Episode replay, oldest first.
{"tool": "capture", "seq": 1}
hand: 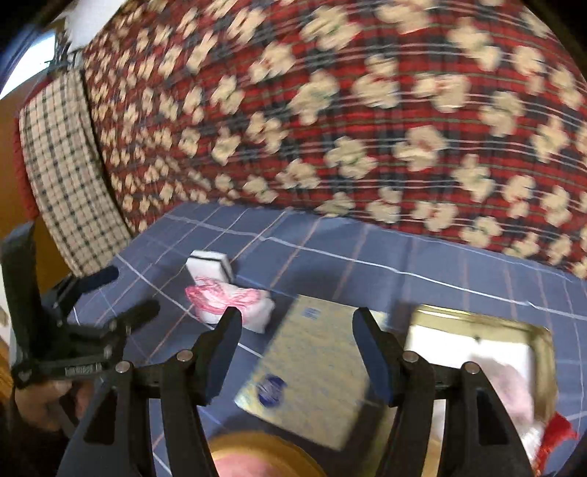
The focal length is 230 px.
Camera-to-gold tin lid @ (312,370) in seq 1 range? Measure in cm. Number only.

16.2

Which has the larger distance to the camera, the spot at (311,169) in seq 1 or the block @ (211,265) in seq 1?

spot at (311,169) in seq 1

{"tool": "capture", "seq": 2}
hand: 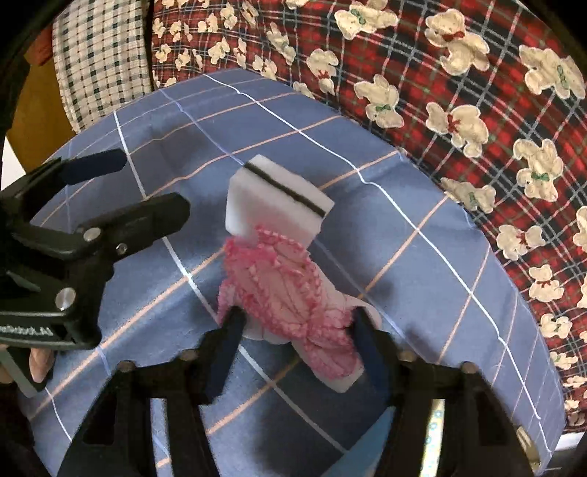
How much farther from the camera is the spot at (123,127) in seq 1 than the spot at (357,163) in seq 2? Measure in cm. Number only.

31.0

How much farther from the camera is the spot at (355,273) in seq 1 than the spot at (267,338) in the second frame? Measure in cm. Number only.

18.8

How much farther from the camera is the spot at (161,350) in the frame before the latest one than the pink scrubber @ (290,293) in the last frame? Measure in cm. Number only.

13.4

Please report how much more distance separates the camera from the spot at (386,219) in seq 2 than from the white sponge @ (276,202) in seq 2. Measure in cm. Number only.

8.6

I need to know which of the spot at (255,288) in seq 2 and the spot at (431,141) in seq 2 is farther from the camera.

spot at (431,141) in seq 2

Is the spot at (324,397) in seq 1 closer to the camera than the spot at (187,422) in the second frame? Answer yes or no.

No

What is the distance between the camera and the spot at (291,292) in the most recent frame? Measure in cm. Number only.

10.9

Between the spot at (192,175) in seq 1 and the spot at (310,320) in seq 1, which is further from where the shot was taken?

spot at (192,175) in seq 1

